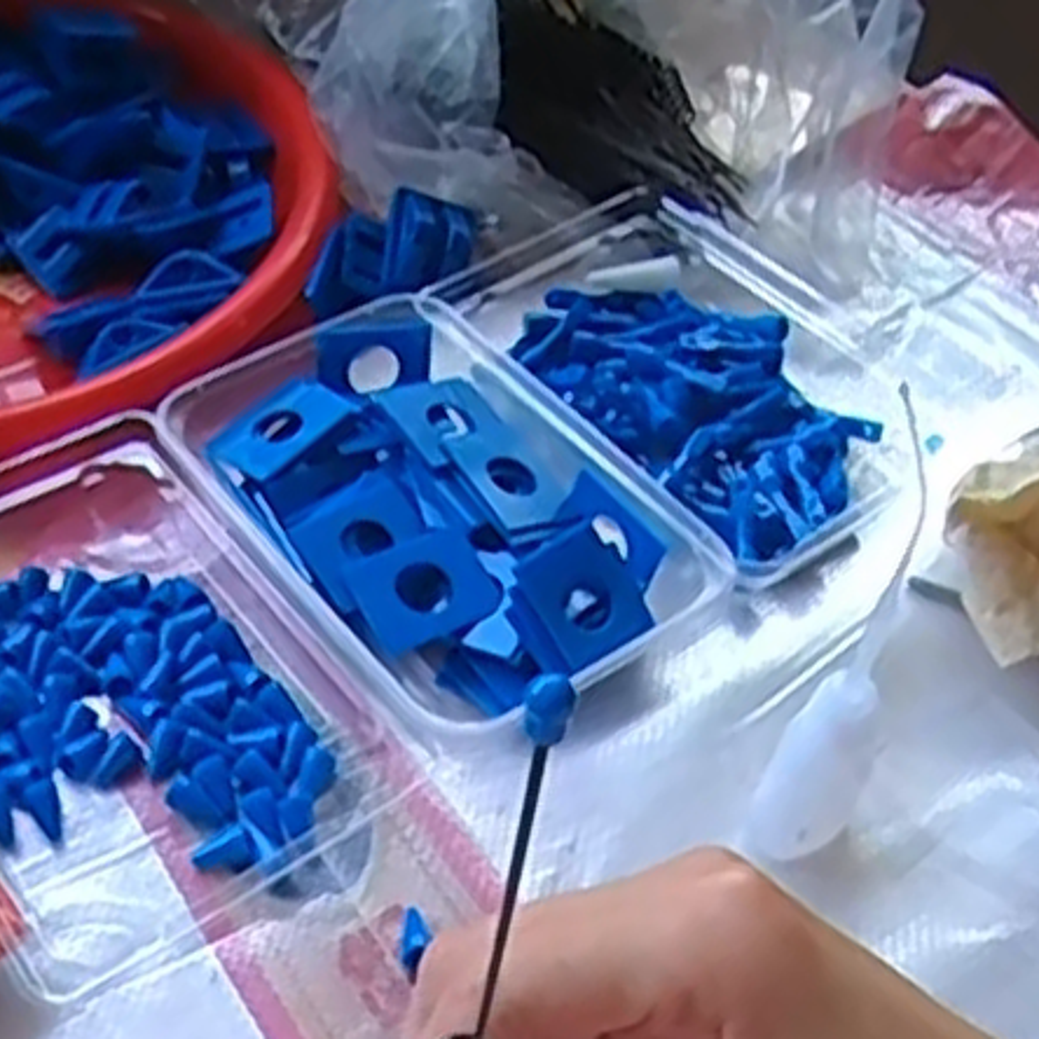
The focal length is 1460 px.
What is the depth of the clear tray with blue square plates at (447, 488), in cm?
45.7
